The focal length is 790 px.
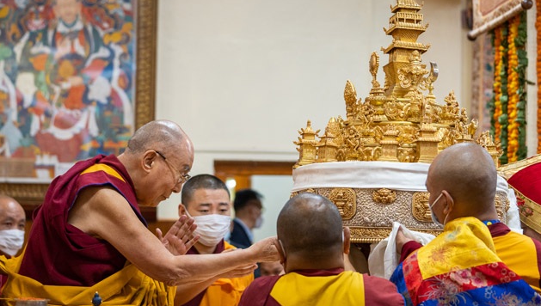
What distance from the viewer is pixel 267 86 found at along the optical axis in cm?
906

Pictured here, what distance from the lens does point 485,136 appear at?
419 centimetres

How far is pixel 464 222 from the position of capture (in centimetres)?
276

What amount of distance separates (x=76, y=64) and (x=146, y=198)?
5.52 metres

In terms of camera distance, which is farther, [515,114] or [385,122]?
[515,114]

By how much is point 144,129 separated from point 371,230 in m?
1.18

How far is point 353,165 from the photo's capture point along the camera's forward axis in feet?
12.4

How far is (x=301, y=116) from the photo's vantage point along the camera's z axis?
29.7 ft

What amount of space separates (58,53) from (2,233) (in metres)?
3.21

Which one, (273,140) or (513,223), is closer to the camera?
(513,223)

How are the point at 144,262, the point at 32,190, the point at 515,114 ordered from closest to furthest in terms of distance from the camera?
the point at 144,262
the point at 515,114
the point at 32,190

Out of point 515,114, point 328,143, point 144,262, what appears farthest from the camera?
point 515,114

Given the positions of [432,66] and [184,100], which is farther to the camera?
[184,100]

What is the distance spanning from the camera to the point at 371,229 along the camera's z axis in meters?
3.70

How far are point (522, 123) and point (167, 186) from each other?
395 cm

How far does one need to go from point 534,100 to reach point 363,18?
10.0 feet

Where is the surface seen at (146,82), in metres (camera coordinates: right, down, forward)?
(-1.37, -0.79, 8.79)

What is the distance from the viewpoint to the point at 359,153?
3.91 m

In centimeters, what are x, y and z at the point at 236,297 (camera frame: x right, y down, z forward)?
(-20, 86, 470)

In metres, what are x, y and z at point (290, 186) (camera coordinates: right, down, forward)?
(0.31, 0.52, 12.40)

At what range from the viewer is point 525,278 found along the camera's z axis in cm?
276

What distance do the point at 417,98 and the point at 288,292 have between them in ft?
6.13

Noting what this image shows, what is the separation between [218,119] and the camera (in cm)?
896
